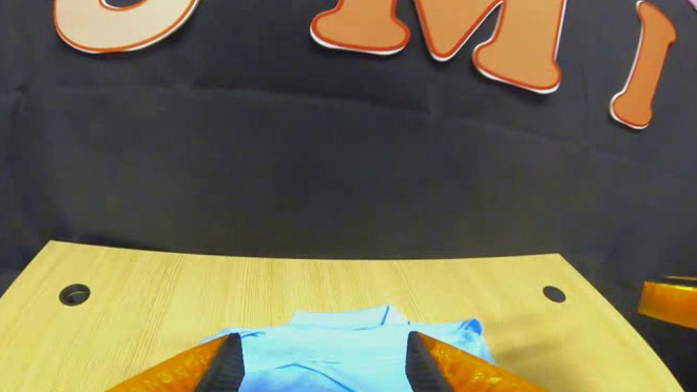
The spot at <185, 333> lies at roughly 37.5 cm from the camera.
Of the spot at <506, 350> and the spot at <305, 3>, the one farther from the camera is the spot at <506, 350>.
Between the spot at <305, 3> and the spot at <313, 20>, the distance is 2.9 cm.
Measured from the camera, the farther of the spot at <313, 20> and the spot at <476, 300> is the spot at <476, 300>.
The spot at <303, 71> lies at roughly 39.9 cm from the camera.
